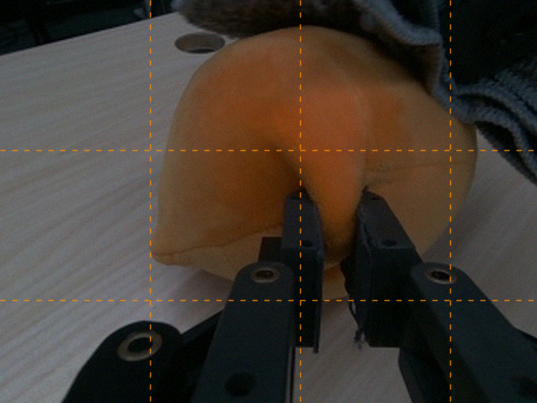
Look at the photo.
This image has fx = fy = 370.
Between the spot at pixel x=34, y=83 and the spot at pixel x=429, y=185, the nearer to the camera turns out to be the spot at pixel x=429, y=185.
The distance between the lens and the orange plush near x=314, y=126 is eighty-eight millimetres.
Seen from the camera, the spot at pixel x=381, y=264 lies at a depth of seventy-four millimetres.
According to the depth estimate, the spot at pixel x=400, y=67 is one hundred three millimetres from the camera.
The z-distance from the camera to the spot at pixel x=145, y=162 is two hundred forty-nine millimetres.
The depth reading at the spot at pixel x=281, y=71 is ninety-one millimetres.
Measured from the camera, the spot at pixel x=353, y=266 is ninety-two millimetres away.
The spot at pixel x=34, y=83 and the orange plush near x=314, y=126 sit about three hundred fifteen millimetres from each other.
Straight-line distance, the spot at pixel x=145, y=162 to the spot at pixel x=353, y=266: one hundred ninety-three millimetres.
